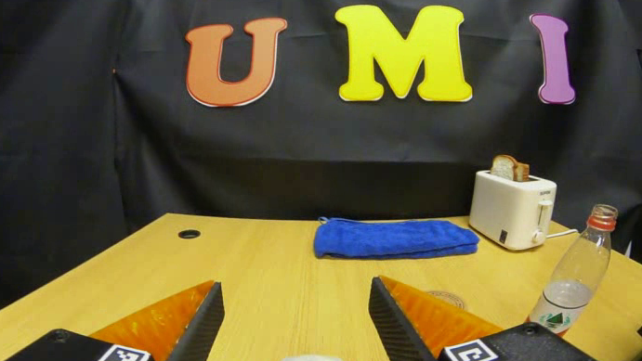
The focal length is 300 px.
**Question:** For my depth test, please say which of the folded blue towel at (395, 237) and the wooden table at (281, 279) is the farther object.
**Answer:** folded blue towel

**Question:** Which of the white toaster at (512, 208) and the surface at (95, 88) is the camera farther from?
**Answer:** surface at (95, 88)

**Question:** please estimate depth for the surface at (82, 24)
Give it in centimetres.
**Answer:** 58.2

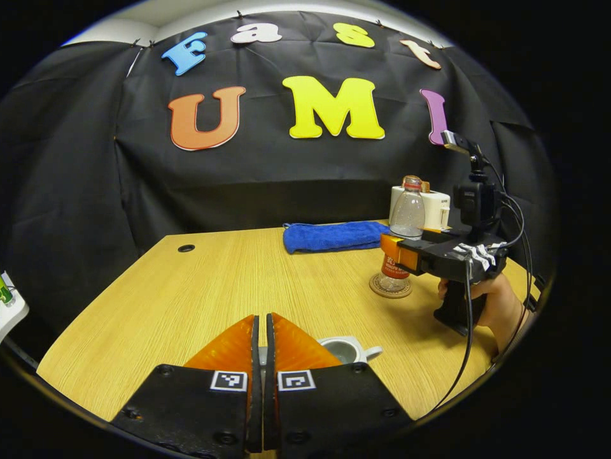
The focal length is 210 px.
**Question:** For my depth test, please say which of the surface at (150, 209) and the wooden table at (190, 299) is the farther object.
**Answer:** surface at (150, 209)

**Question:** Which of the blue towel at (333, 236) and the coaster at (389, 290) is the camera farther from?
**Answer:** blue towel

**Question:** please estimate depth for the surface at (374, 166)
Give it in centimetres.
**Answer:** 67.4

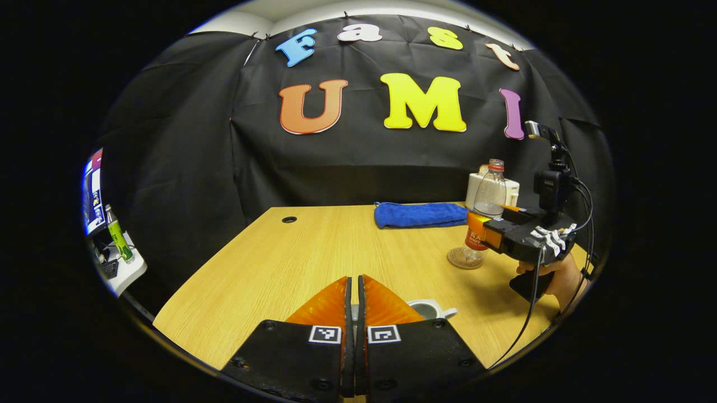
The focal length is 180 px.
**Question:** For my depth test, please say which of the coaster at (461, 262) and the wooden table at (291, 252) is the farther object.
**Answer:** wooden table

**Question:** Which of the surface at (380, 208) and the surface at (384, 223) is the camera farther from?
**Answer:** surface at (380, 208)

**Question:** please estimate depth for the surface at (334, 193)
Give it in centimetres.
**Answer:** 71.7

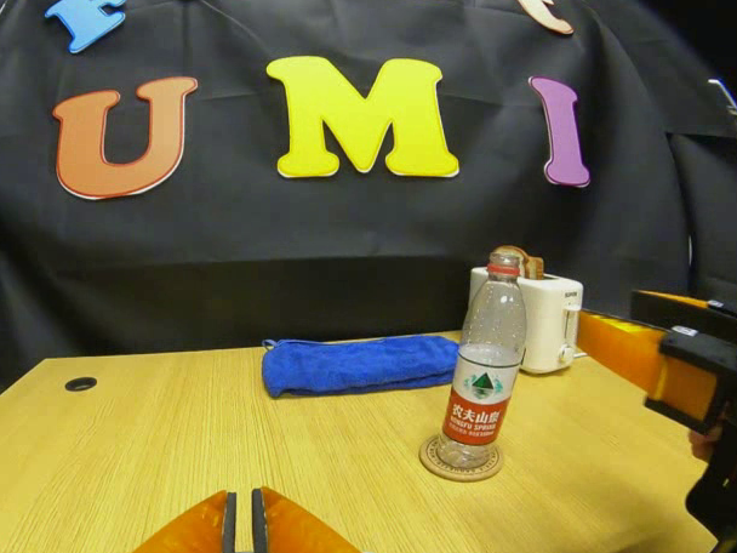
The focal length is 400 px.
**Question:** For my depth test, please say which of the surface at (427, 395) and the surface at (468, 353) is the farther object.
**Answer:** surface at (427, 395)

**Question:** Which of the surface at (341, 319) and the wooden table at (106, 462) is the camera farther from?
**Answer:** surface at (341, 319)

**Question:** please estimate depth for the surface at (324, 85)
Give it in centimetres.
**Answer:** 67.7

